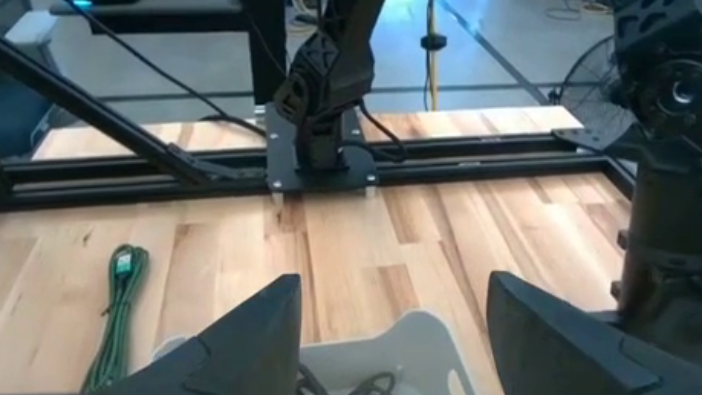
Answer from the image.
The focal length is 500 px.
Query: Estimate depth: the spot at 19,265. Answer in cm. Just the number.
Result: 47.3
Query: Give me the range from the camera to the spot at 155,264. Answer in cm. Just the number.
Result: 48.1
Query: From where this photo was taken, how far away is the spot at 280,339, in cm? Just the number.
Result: 8.1
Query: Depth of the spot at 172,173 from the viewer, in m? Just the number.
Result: 0.547
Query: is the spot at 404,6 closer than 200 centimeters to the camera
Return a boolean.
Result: false
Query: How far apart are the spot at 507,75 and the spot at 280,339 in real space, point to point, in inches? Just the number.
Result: 127.8
